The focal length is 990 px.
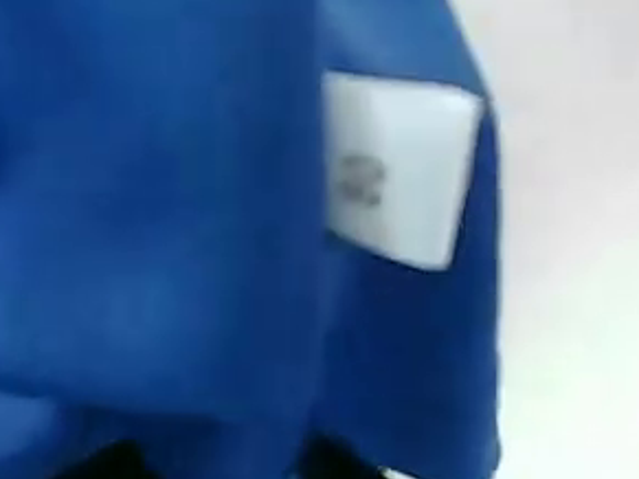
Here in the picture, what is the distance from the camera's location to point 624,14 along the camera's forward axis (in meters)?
0.118

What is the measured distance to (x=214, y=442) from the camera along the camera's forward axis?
0.413ft

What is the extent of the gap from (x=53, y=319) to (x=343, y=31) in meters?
0.045

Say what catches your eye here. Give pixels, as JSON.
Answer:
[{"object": "white label", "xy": [396, 168]}]

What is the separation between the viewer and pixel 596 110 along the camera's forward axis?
12.3 cm

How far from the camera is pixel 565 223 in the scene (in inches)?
5.13

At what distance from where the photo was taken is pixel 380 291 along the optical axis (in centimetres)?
12.9

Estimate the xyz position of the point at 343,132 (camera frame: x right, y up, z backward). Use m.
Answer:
(0.003, 0.012, -0.111)

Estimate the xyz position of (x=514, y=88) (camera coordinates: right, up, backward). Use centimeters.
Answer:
(2.2, 1.7, -11.9)

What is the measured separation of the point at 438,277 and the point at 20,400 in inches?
2.18

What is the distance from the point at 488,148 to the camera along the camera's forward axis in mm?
119

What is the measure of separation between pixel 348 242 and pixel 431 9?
2.9 centimetres

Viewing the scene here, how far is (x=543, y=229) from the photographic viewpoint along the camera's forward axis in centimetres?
13.0

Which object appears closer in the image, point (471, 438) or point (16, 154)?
point (16, 154)

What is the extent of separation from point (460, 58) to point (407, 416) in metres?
0.051

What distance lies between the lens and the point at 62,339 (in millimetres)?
112
